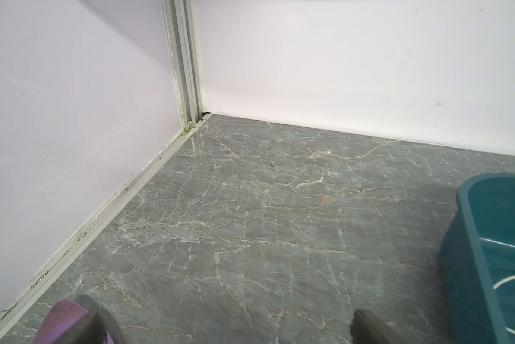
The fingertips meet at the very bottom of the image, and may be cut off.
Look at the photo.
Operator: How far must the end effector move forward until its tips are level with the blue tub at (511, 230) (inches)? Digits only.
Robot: 4.4
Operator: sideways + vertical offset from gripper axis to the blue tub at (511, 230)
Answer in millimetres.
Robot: right 250; down 42
